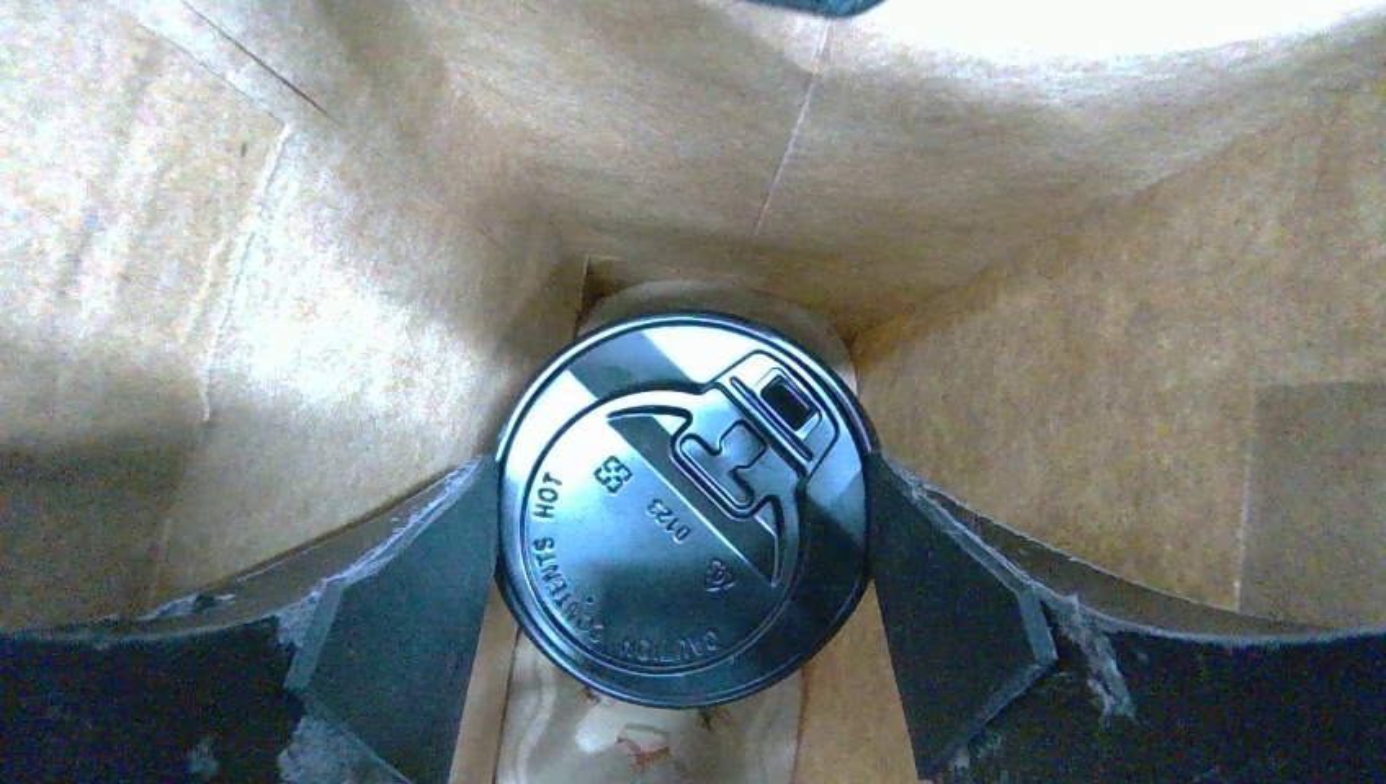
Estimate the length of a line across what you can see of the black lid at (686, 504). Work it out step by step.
Physical span ≈ 8.4 cm
Edge pixels: (686, 314), (686, 706)
Apparent span = 706 - 314 = 392 px
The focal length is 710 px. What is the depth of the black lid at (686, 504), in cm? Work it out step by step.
Depth = focal length × physical span / apparent span = 710 × 8.4 / 392 = 15.2 cm
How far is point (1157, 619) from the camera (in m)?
0.067
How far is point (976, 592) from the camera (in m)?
0.089
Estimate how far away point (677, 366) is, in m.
0.148
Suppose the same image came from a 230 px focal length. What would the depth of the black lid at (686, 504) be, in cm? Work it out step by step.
Depth = focal length × physical span / apparent span = 230 × 8.4 / 392 = 4.9 cm
